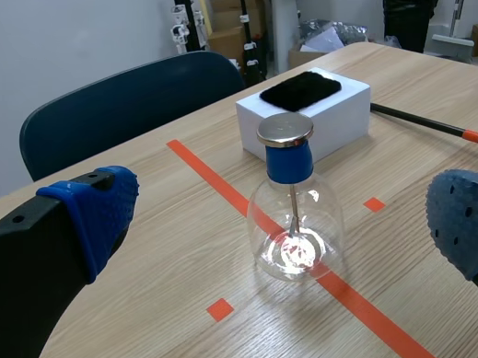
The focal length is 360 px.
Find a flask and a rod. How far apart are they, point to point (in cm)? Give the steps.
Flask: pixel (296, 231), depth ~ 31.6 cm
Rod: pixel (468, 134), depth ~ 46.5 cm
Offset in the image plane ~ 26.6 cm
Depth offset = 46.5 - 31.6 = 14.9 cm
Total distance = sqrt(offset in the image plane**2 + depth offset**2) = sqrt(26.6**2 + 14.9**2) = 30.5 cm
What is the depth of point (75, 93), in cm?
63.3
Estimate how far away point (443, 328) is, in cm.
30.3
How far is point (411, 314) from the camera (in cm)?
31.6
